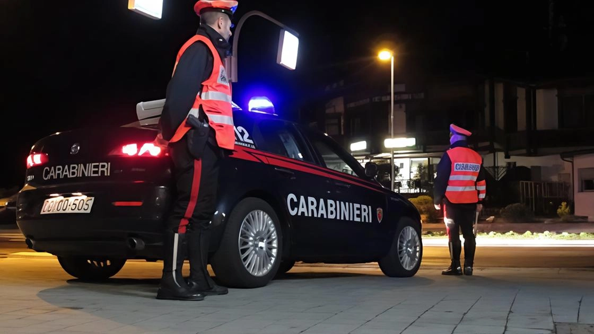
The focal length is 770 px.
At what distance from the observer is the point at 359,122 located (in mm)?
50062

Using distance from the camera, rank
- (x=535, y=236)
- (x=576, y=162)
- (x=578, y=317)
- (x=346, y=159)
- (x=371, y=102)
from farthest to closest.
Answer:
1. (x=371, y=102)
2. (x=576, y=162)
3. (x=535, y=236)
4. (x=346, y=159)
5. (x=578, y=317)

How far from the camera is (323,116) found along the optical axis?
172 ft

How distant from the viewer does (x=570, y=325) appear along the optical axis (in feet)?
14.8

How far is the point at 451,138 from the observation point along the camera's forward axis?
959 centimetres

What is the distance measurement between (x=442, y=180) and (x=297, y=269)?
2563 mm

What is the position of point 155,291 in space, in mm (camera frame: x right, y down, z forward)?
(-1159, 1019, 6289)

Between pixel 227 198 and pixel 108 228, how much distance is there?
956 mm

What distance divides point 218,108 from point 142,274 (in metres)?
3.83

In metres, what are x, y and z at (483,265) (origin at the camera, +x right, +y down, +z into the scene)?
(2.79, 1.48, 11.45)

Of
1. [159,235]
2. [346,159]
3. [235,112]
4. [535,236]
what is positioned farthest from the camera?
[535,236]

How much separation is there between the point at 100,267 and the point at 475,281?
12.6 feet

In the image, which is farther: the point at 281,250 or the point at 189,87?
the point at 281,250

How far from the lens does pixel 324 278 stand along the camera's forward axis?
8.35 m

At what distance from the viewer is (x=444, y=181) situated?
30.4 ft

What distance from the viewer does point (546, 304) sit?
556 centimetres

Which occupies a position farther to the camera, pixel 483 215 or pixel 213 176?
pixel 483 215

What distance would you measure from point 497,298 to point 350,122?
44816mm

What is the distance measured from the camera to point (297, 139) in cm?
762

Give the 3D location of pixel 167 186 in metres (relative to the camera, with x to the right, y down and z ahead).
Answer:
(-1.00, 0.15, 5.89)

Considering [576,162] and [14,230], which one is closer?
[14,230]

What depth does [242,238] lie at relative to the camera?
632cm

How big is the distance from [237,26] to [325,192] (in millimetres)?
7369
